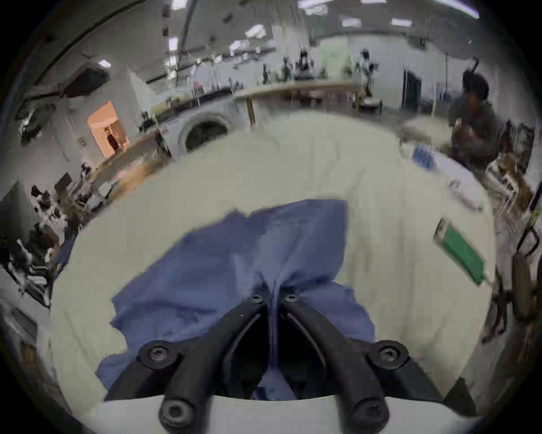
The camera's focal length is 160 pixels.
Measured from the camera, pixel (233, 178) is 37.9cm away.
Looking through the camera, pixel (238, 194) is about 33.3cm away.
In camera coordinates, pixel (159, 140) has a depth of 102.5cm.
